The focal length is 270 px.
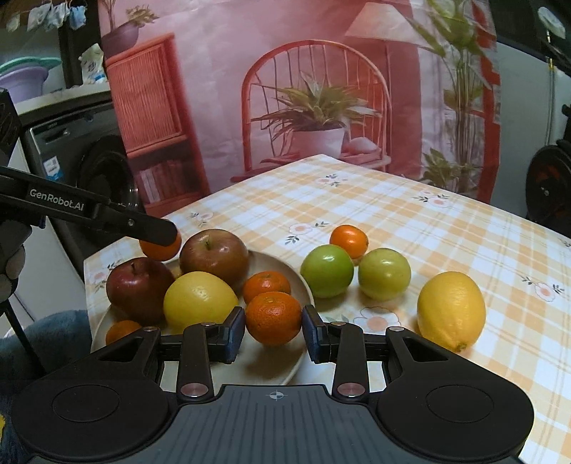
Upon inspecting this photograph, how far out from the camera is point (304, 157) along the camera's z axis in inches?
26.89

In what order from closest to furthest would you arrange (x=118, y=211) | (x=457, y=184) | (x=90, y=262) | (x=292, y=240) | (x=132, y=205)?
(x=118, y=211), (x=292, y=240), (x=90, y=262), (x=457, y=184), (x=132, y=205)

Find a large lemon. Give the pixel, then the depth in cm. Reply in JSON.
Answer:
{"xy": [450, 310], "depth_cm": 14.3}

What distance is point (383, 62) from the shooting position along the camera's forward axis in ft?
1.75

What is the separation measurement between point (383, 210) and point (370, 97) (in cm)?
43.5

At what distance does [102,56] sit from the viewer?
0.88 meters

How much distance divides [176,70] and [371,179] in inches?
20.74

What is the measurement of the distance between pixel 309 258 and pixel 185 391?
0.18 meters

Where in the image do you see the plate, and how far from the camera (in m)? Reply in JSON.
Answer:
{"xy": [299, 287], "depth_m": 0.216}

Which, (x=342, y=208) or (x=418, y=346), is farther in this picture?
(x=342, y=208)

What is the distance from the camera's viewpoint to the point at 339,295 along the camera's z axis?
23.5 centimetres

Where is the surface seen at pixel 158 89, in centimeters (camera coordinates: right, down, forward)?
(-28.7, -40.3, 53.5)

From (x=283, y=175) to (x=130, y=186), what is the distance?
2.901 feet

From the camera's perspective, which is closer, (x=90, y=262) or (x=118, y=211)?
(x=118, y=211)

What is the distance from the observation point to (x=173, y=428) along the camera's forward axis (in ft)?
0.14

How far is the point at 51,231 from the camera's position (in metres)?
0.69

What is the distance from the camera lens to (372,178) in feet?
1.53

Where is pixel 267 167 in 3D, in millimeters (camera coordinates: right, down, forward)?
(-16, -222, 697)

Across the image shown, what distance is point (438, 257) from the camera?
253 millimetres

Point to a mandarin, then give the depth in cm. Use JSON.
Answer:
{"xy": [273, 317], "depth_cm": 13.7}
